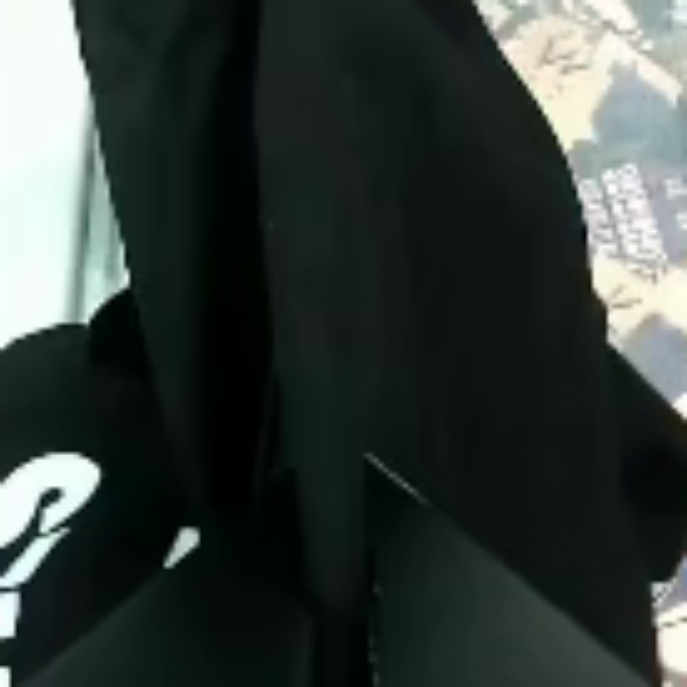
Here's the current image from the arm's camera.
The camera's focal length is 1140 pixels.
Operator: So how far away from us is the spot at x=639, y=191 in this picture, in centimeters? A rough figure will do.
Robot: 55
Operator: So how far away from us is the spot at x=22, y=191 in this picture, in centimeters? A rough figure will do.
Robot: 72
Operator: So how far away from us is the spot at x=684, y=251 in this picture, in centimeters? A rough figure will do.
Robot: 52
Operator: So how far away from us is the spot at x=644, y=52 in this picture, in centimeters? A rough figure will do.
Robot: 62
Operator: So how far away from us is the spot at x=52, y=510 in this picture, in centimeters? A rough figure will do.
Robot: 47
